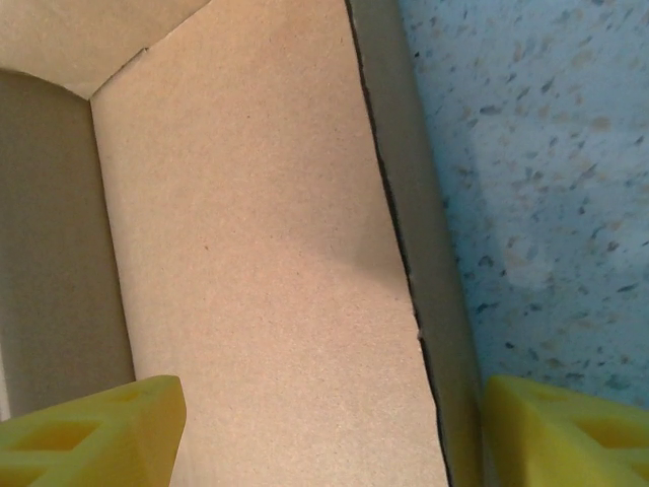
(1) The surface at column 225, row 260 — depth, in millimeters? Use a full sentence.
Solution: Seen from the camera, the surface at column 225, row 260 lies at a depth of 154 mm.
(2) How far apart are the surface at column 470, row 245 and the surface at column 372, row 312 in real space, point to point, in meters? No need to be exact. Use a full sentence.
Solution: The real-world distance between the surface at column 470, row 245 and the surface at column 372, row 312 is approximately 0.04 m.
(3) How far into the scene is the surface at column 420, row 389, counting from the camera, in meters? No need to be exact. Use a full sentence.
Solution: The camera is separated from the surface at column 420, row 389 by 0.11 m.
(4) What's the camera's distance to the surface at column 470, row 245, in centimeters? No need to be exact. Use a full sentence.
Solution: The surface at column 470, row 245 appears at a camera distance of 11 cm.
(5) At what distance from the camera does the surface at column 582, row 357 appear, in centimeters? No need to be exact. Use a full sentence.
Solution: The distance from the camera to the surface at column 582, row 357 is 10 cm.
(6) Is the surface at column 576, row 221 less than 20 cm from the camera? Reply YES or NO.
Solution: YES.
